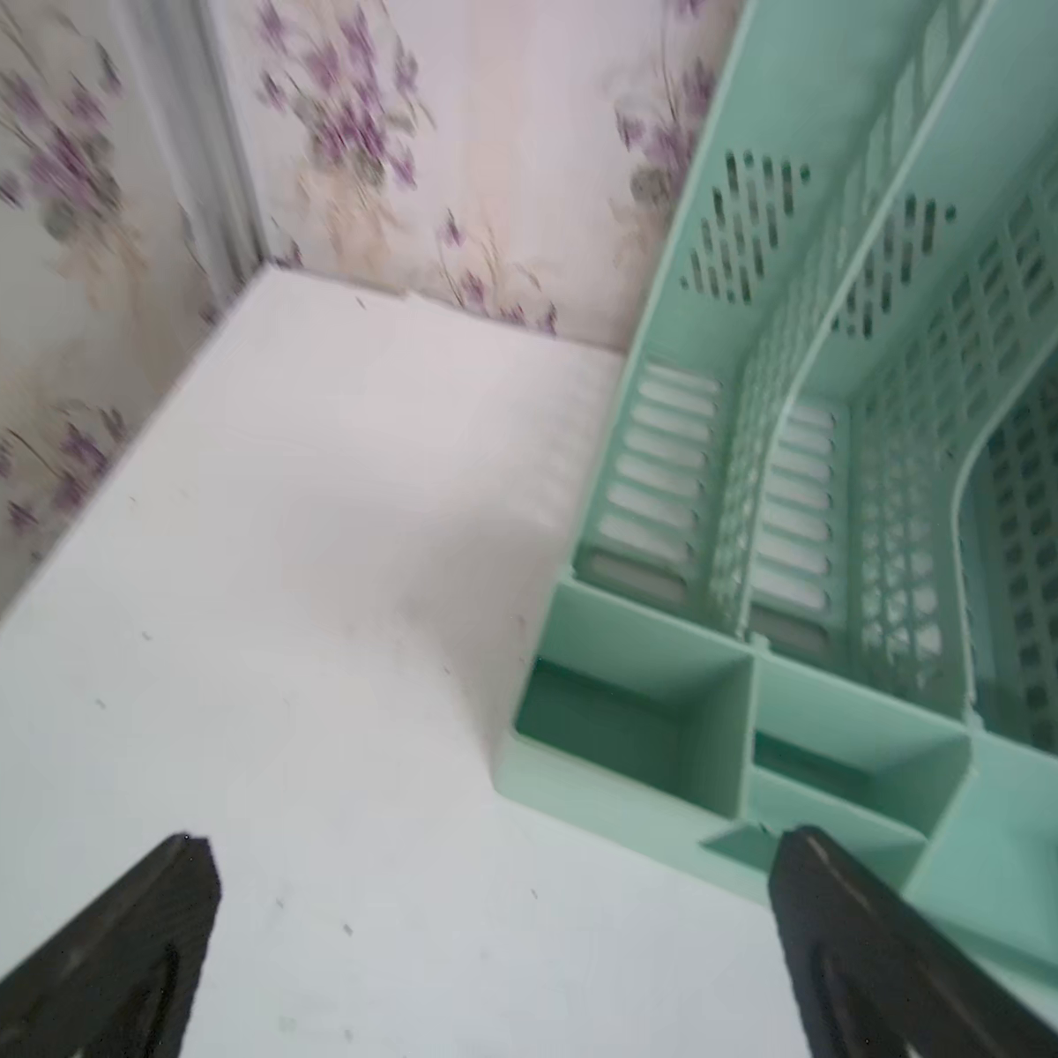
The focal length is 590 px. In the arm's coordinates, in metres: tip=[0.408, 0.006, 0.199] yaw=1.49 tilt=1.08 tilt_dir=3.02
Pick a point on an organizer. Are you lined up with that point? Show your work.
Organizer: pixel (1011, 251)
Going straight down, the gripper lands at: (466, 924)
Offset right in the picture ~ 0.256 m
Offset up in the picture ~ 0.258 m
Picture right, in the arm's axes = (cos(yaw), sin(yaw)) = (cos(1.49), sin(1.49)) = (0.081, 0.997)
Picture up, in the arm's axes = (-sin(yaw), cos(yaw)) = (-0.997, 0.081)
Move = offset right * picture right + offset up * picture up = 0.256 * (0.081, 0.997) + 0.258 * (-0.997, 0.081) = (-0.236, 0.276) m
Target = tip + move = (0.408, 0.006) + (-0.236, 0.276) = (0.172, 0.282) m
Distance to move = sqrt((-0.236)**2 + 0.276**2) = 0.363 m
Lined up (within 0.02 m)? 0.363 >= 0.02, so no
